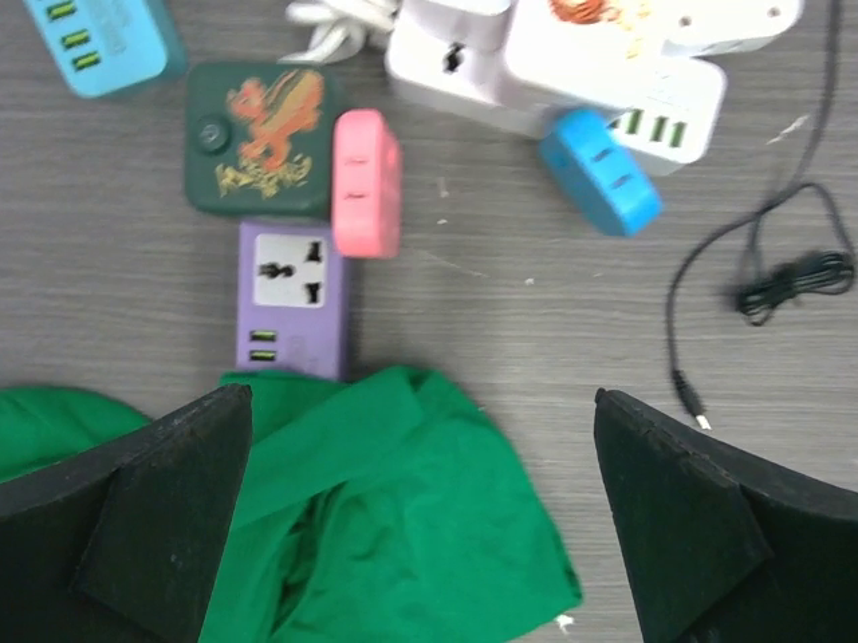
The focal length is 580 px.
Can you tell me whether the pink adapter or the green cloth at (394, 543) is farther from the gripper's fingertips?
green cloth

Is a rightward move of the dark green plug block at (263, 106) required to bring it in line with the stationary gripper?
yes

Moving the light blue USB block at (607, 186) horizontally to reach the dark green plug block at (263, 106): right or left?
left

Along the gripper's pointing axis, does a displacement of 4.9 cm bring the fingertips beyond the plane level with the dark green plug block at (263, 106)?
no

